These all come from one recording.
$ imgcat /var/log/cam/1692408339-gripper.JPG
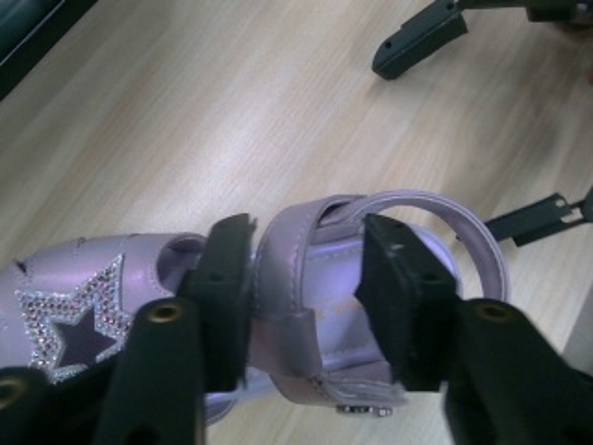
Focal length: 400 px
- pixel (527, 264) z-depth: 0.188 meters
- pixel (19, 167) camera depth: 0.163 meters
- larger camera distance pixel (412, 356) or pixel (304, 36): Pixel (304, 36)
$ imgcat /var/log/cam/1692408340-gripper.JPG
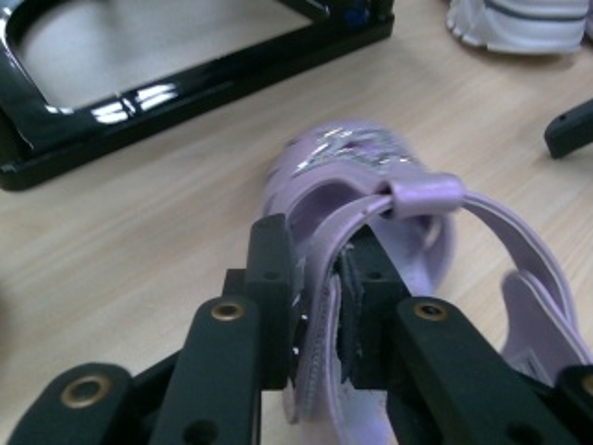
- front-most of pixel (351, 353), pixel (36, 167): Pixel (351, 353)
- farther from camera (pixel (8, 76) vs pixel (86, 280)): Pixel (8, 76)
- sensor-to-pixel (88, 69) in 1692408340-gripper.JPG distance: 0.241 meters
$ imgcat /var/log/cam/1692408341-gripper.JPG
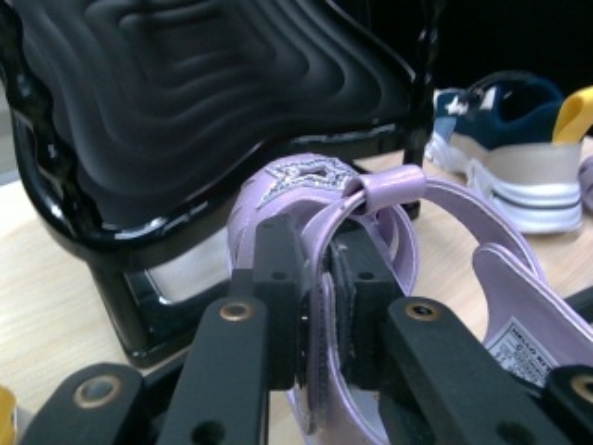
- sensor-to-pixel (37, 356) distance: 0.261 meters
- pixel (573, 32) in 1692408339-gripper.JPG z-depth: 0.220 meters
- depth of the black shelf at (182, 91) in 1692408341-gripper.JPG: 0.270 meters
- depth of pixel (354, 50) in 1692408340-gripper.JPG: 0.274 meters
